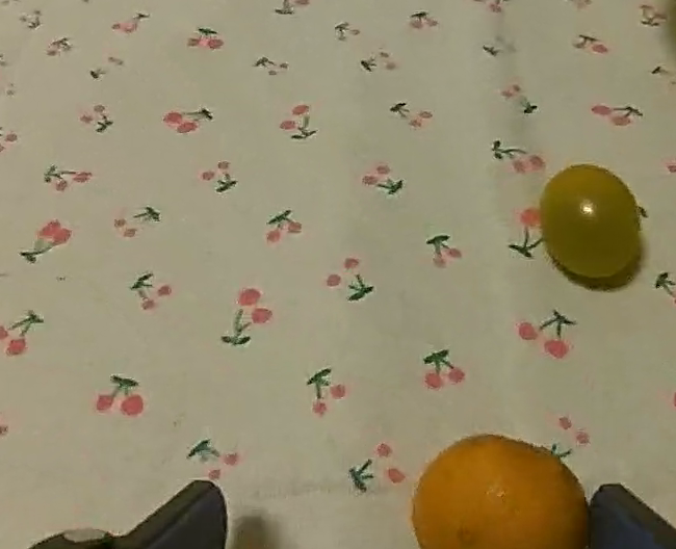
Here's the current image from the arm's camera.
- range the spot at (626,1) to the orange at (499,516): 10 inches.
- the orange at (499,516) distance from lens: 5 inches.
- farther from viewpoint the spot at (626,1) vs the spot at (234,452): The spot at (626,1).
